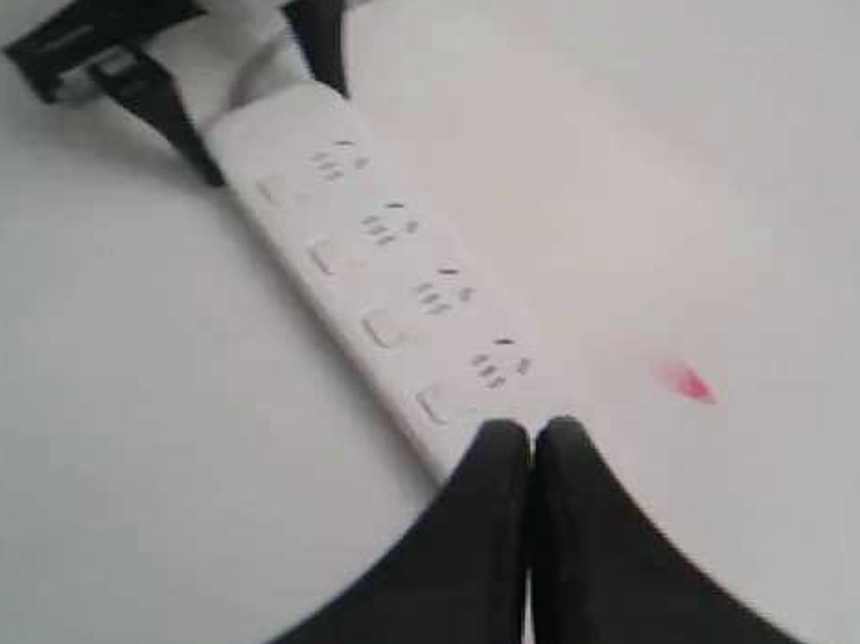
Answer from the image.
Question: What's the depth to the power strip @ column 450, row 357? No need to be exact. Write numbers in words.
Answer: Sixteen inches

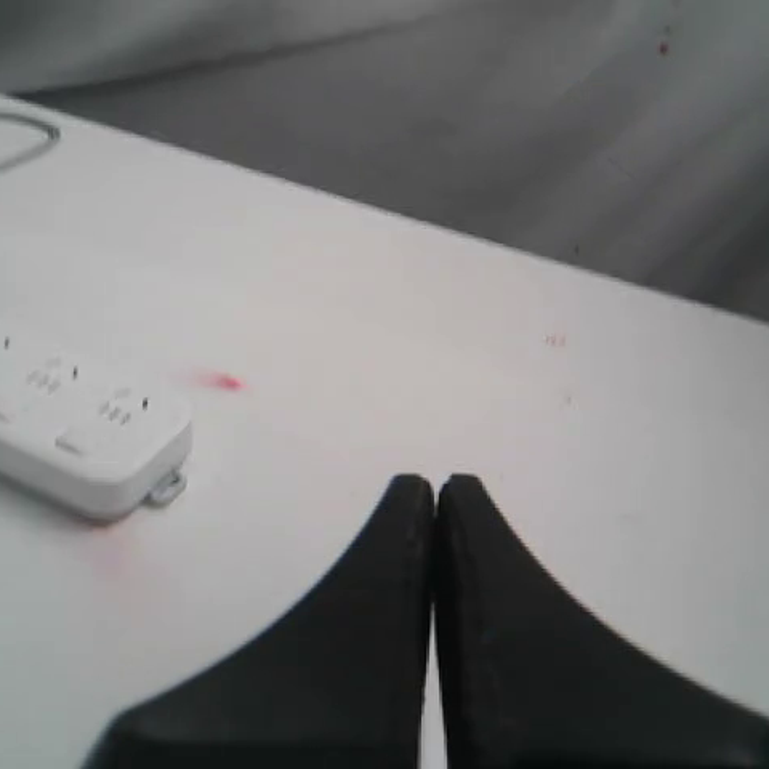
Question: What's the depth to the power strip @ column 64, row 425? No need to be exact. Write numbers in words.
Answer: Fifteen inches

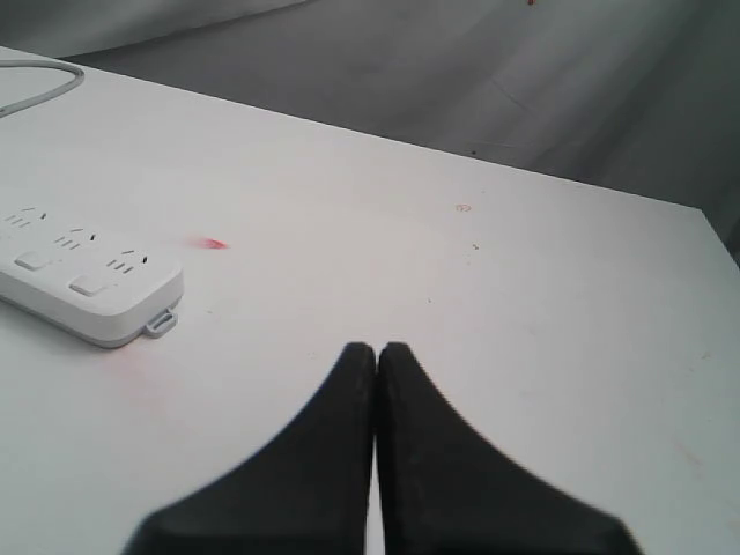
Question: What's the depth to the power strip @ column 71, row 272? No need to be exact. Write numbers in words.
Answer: Fourteen inches

